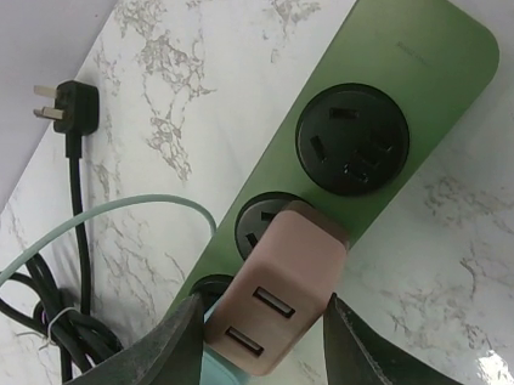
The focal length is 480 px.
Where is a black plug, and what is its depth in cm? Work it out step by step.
Location: (73, 113)
Endpoints: (66, 81), (66, 153)
Apparent size = 153 - 81 = 72 px
Actual size: about 4.9 cm
Distance = focal length * actual size / apparent size = 480 * 4.9 / 72 = 32.7 cm
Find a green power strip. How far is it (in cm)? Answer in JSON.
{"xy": [406, 43], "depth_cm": 13.4}
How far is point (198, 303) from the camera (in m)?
0.138
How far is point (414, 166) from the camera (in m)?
0.146
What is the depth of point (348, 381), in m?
0.101
